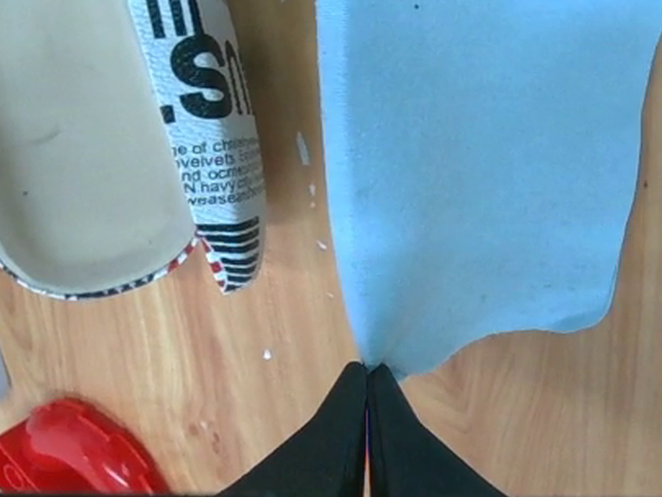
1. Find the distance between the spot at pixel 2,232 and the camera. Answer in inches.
7.5 in
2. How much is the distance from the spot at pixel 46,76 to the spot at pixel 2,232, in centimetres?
4.5 cm
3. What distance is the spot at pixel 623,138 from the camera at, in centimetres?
13.8 cm
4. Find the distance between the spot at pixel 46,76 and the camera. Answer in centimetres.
20.1 cm
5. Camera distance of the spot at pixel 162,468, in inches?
11.1 in
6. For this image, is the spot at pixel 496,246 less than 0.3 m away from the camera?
yep
